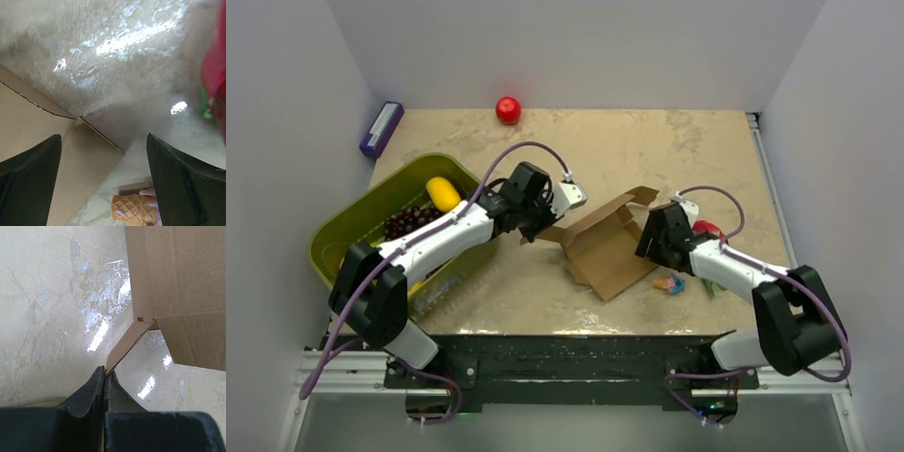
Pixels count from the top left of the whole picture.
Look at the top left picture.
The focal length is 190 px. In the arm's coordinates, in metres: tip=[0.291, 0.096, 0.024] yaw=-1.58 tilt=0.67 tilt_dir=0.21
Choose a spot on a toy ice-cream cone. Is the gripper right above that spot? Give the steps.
Toy ice-cream cone: pixel (134, 209)
Where the gripper would land: (105, 132)
Offset right in the image ≈ 0.029 m
Offset up in the image ≈ -0.060 m
Image right, in the arm's axes = (cos(yaw), sin(yaw)) = (cos(-1.58), sin(-1.58)) = (-0.009, -1.000)
Image up, in the arm's axes = (-sin(yaw), cos(yaw)) = (1.000, -0.009)
Move = offset right × image right + offset up × image up = 0.029 × (-0.009, -1.000) + (-0.060) × (1.000, -0.009) = (-0.060, -0.028) m
Target = tip + move = (0.291, 0.096) + (-0.060, -0.028) = (0.231, 0.068) m
Distance to move = √((-0.060)² + (-0.028)²) = 0.066 m
Lined up (within 0.02 m)? 0.066 ≥ 0.02, so no
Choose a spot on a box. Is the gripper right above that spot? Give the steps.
Box: pixel (12, 127)
Where the gripper would land: (105, 132)
Offset right in the image ≈ -0.088 m
Offset up in the image ≈ 0.000 m
Image right, in the arm's axes = (cos(yaw), sin(yaw)) = (cos(-1.58), sin(-1.58)) = (-0.009, -1.000)
Image up, in the arm's axes = (-sin(yaw), cos(yaw)) = (1.000, -0.009)
Move = offset right × image right + offset up × image up = -0.088 × (-0.009, -1.000) + 0.000 × (1.000, -0.009) = (0.001, 0.088) m
Target = tip + move = (0.291, 0.096) + (0.001, 0.088) = (0.292, 0.184) m
Distance to move = √(0.001² + 0.088²) = 0.088 m
Lined up (within 0.02 m)? 0.088 ≥ 0.02, so no
